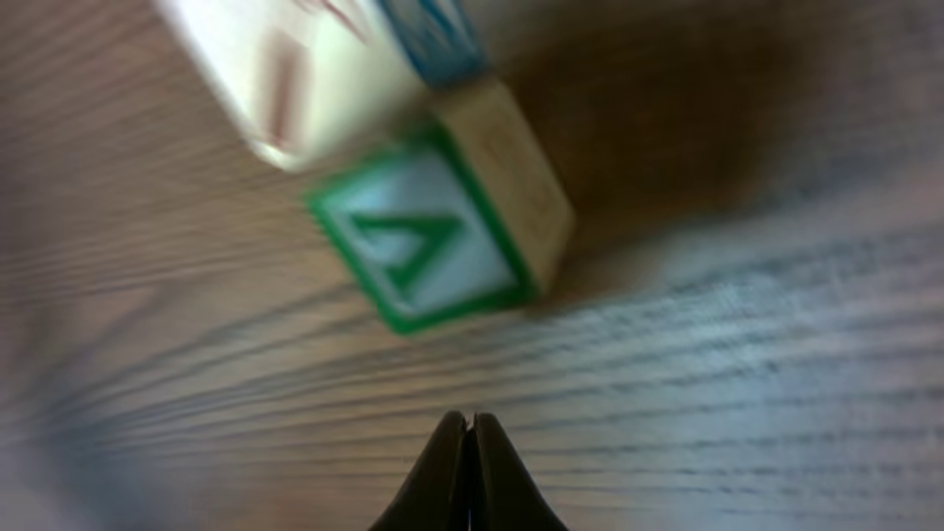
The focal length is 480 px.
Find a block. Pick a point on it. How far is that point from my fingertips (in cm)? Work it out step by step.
Where the fingertips would meet: pixel (466, 439), depth ~ 9.5 cm
Block: pixel (444, 216), depth ~ 7.0 cm
Ahead = object depth - fingertip depth = 7.0 - 9.5 = -2.5 cm
Right of the fingertips ~ -0.3 cm
Down from the fingertips ~ -4.2 cm
Total distance = sqrt(ahead**2 + right**2 + down**2) = sqrt((-2.5)**2 + (-0.3)**2 + (-4.2)**2) = 4.9 cm
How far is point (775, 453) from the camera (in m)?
0.106
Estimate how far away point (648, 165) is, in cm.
8.7
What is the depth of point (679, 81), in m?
0.079
